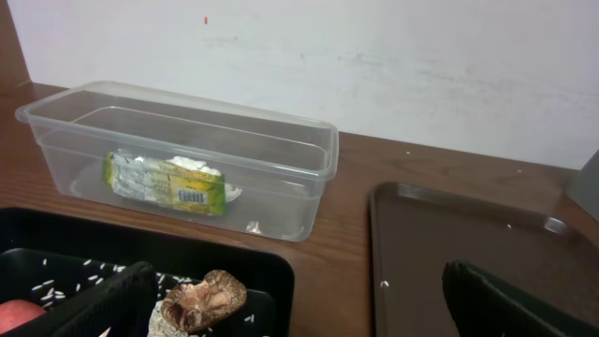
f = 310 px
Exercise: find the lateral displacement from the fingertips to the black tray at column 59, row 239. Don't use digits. left by twenty-two centimetres
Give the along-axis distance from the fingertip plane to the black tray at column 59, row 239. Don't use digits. fourteen centimetres
